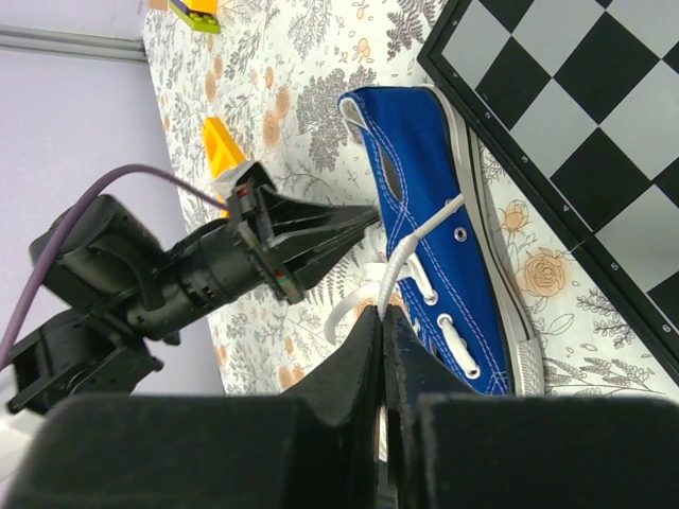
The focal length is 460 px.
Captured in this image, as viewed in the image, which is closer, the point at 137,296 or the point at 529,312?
the point at 529,312

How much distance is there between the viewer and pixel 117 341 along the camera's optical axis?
0.355 metres

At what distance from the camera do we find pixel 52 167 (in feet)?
2.742

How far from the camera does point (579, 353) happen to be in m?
0.249

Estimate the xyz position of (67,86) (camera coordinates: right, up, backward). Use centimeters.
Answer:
(-48.7, 30.3, -87.7)

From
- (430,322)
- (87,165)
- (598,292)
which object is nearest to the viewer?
(598,292)

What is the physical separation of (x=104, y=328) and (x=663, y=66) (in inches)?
14.96

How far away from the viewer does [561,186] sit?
223 millimetres

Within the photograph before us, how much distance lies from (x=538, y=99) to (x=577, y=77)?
0.022m

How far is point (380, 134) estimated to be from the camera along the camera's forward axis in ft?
0.867

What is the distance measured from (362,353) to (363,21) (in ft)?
1.094

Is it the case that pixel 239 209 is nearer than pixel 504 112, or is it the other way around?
pixel 504 112

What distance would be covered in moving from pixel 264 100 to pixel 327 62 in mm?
128

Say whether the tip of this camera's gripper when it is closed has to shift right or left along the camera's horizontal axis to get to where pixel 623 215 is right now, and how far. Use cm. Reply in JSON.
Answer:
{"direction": "right", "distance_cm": 11.7}

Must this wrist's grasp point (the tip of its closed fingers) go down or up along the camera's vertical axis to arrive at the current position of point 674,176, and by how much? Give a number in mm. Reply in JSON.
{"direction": "up", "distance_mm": 53}

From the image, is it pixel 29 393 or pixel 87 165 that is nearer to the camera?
pixel 29 393

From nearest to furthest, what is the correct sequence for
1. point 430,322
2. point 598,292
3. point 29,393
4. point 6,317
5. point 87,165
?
point 598,292, point 430,322, point 29,393, point 6,317, point 87,165

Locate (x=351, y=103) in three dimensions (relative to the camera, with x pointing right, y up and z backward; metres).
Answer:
(0.008, 0.088, -0.269)

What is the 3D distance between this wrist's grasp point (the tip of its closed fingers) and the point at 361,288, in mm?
253

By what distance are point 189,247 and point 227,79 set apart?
30.3 centimetres

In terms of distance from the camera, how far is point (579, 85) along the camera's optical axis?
20.8 centimetres

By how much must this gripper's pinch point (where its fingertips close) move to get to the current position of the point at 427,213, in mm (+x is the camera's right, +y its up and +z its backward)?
(36, 44, -114)

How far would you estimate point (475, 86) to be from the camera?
258 mm

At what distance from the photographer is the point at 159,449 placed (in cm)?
3.3

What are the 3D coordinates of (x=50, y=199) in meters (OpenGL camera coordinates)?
(-0.485, 0.092, -0.823)

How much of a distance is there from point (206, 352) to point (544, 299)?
0.742 m

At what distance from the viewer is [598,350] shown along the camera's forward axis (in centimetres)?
23.9
